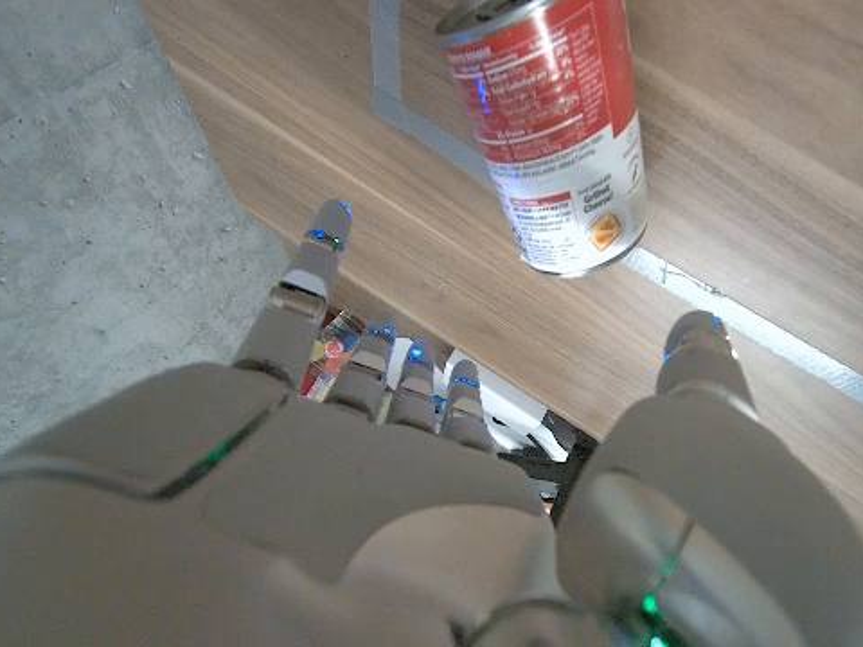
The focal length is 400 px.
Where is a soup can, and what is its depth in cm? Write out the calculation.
Location: (547, 132)
Edges: (480, 143), (639, 124)
Apparent size = sqrt((639 - 480)**2 + (143 - 124)**2) = 160 px
Actual size ~ 6.2 cm
Distance = focal length * actual size / apparent size = 400 * 6.2 / 160 = 15.5 cm
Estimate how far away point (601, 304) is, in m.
0.29
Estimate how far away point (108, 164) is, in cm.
34.4
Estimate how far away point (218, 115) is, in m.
0.37
